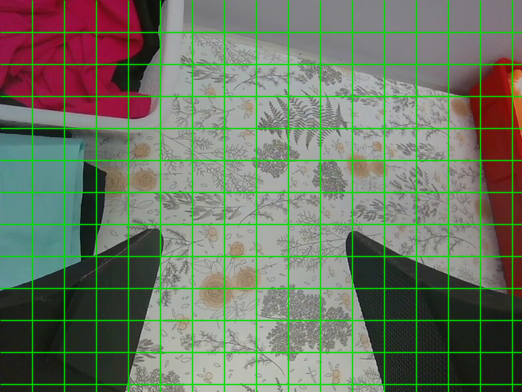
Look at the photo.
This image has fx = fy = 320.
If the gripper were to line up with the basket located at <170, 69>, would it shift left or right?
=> left
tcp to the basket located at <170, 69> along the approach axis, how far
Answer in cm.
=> 22.9
